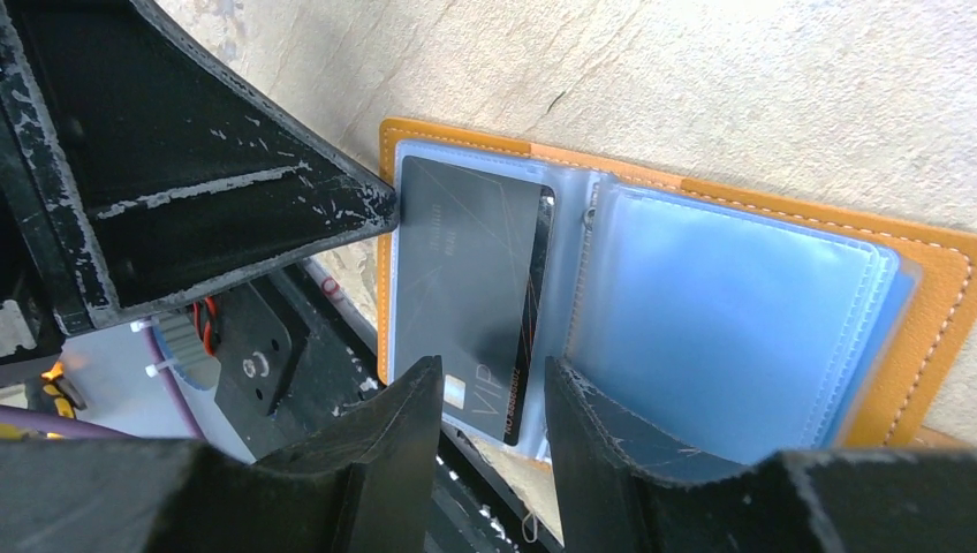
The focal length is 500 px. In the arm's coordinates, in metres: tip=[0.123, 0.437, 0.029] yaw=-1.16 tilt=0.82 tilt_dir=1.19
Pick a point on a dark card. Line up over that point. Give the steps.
Dark card: at (472, 288)
Where the gripper would land: (503, 365)
Offset right in the image ≈ -0.011 m
Offset up in the image ≈ 0.022 m
Image right, in the arm's axes = (cos(yaw), sin(yaw)) = (cos(-1.16), sin(-1.16)) = (0.399, -0.917)
Image up, in the arm's axes = (-sin(yaw), cos(yaw)) = (0.917, 0.399)
Move = offset right * image right + offset up * image up = -0.011 * (0.399, -0.917) + 0.022 * (0.917, 0.399) = (0.016, 0.019) m
New position = tip + move = (0.123, 0.437) + (0.016, 0.019) = (0.139, 0.456) m
Distance to move = sqrt(0.016^2 + 0.019^2) = 0.025 m
Lined up already (within 0.02 m)? 0.025 >= 0.02, so no
